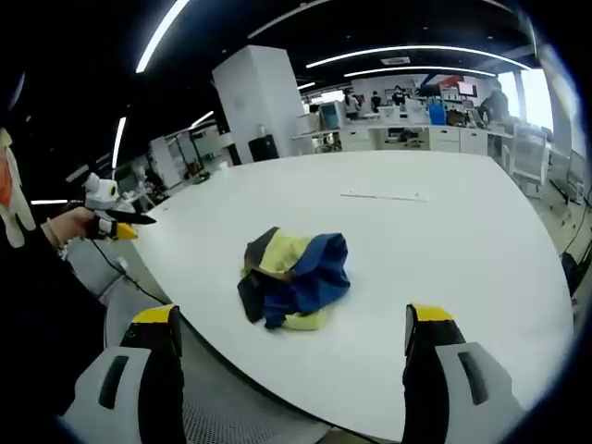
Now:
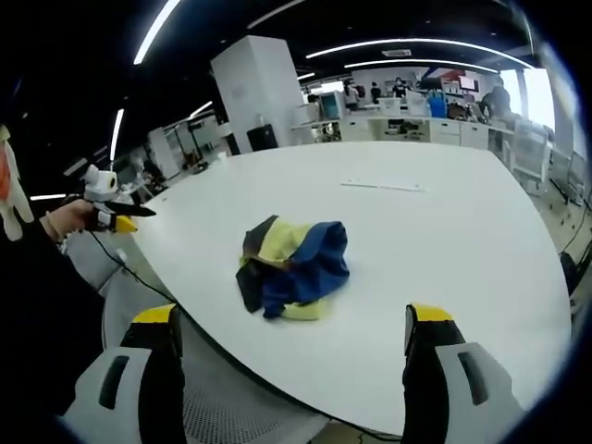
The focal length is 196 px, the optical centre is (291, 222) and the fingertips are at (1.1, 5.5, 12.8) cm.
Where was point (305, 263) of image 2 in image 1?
[305, 274]
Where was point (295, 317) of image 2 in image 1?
[296, 327]
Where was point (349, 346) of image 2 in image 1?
[349, 355]
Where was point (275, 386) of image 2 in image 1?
[275, 393]
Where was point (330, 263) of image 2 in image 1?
[331, 274]
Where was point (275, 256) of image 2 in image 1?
[276, 268]
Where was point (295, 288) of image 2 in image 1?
[296, 298]
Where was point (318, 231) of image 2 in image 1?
[318, 243]
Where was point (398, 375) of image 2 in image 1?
[397, 377]
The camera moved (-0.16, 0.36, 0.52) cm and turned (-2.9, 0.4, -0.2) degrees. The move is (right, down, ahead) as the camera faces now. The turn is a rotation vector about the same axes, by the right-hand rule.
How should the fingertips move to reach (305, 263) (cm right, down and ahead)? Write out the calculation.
Match in image 1: (305, 274)
Lens distortion: small
Corrected for the turn = (305, 274) rotated by (2.9, -0.4, 0.2) degrees = (303, 264)
Shift in x = 303 − 305 = -2 px, too small to triangulate
Depth by eye ≈ 29.3 cm
Right of the camera = (x − centre x) × depth / focal length = (305 − 291) × 29.3 / 196 = 2.1 cm
Down from the camera = (y − centre y) × depth / focal length = (263 − 222) × 29.3 / 196 = 6.1 cm
Offset = (right, down, depth) − fingertips = (2.1, 6.1, 29.3) − (1.1, 5.5, 12.8) = (1.0, 0.6, 16.5) cm
Between the fingers? no
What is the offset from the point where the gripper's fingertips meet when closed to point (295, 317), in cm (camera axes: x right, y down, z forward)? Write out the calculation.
Match in image 1: (296, 327)
Lens distortion: small
Corrected for the turn = (296, 327) rotated by (2.9, -0.4, 0.2) degrees = (294, 315)
Shift in y = 315 − 317 = -2 px, too small to triangulate
Depth by eye ≈ 28.5 cm
Right of the camera ≈ 0.6 cm
Down from the camera ≈ 15.0 cm
Offset = (right, down, depth) − fingertips = (0.6, 15.0, 28.5) − (1.1, 5.5, 12.8) = (-0.5, 9.5, 15.7) cm
Between the fingers? no
